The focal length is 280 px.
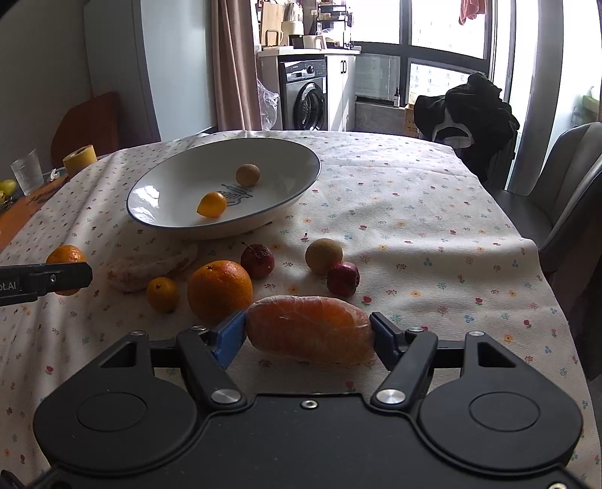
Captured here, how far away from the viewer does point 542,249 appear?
2.055ft

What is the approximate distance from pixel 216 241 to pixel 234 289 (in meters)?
0.09

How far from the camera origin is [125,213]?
0.949ft

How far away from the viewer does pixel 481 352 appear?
0.07m

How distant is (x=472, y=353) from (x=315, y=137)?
451mm

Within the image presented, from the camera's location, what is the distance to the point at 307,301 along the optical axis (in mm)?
134

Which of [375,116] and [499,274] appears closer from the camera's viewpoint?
[499,274]

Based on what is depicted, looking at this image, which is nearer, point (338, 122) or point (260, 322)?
point (260, 322)

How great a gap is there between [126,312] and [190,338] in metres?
0.14

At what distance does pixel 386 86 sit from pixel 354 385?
2.85m

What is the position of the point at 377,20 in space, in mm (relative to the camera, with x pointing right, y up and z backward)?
(650, 2150, -1947)

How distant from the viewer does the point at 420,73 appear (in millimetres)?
2108

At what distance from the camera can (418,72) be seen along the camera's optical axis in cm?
210.3

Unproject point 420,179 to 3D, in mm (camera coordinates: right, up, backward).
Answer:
(139, 85, -322)

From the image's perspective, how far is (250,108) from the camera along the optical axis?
3.952 feet

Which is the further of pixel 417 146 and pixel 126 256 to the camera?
pixel 417 146

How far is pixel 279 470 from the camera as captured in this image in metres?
0.04
